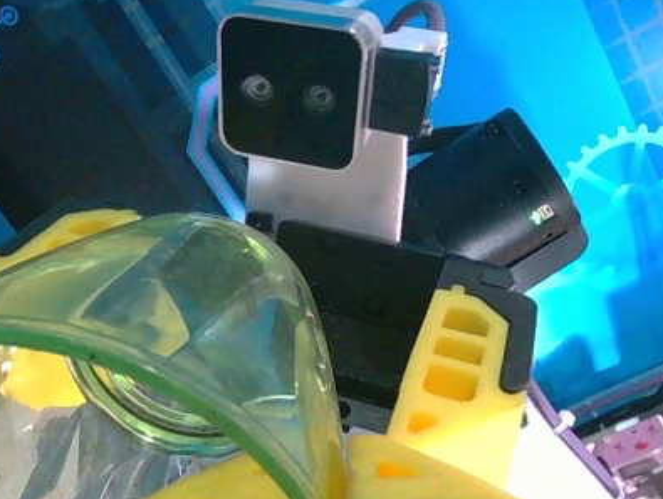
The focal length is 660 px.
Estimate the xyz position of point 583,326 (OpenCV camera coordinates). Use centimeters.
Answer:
(27.5, 8.4, 71.7)

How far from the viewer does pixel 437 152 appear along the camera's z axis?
0.886ft

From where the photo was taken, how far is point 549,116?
0.63 meters

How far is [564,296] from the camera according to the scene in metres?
0.70

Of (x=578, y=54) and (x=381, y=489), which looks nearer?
(x=381, y=489)

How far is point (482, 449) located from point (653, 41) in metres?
0.59

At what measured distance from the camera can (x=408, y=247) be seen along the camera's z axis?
0.19 metres

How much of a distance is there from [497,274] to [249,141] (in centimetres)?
8.1

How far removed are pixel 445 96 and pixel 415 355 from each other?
1.696 feet

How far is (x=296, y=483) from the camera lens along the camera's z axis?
2.88 inches

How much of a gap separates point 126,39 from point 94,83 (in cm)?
5.4

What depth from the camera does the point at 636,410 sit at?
27.86 inches

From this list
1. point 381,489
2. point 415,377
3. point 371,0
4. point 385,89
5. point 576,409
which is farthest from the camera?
point 576,409

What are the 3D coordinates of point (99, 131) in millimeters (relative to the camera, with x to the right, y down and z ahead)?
(-230, -117, 643)

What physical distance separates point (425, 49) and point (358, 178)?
0.04m

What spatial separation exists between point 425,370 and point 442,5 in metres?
0.52

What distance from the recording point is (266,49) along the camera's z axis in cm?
17.6

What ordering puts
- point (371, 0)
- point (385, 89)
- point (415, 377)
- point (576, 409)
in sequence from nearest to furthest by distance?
point (415, 377) < point (385, 89) < point (371, 0) < point (576, 409)

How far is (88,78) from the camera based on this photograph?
2.045ft

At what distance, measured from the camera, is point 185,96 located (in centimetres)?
62.8

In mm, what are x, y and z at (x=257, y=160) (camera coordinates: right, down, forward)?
(-23, -28, 204)

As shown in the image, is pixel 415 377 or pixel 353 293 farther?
pixel 353 293

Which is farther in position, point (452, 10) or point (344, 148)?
point (452, 10)
